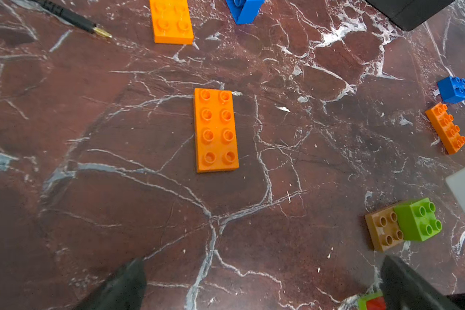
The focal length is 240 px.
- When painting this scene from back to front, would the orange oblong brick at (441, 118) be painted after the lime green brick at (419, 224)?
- no
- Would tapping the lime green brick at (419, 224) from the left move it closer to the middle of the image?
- no
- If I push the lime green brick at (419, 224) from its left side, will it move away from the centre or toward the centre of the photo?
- away from the centre
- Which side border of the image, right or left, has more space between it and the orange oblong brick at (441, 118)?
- left
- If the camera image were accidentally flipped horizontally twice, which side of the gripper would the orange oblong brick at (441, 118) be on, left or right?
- right
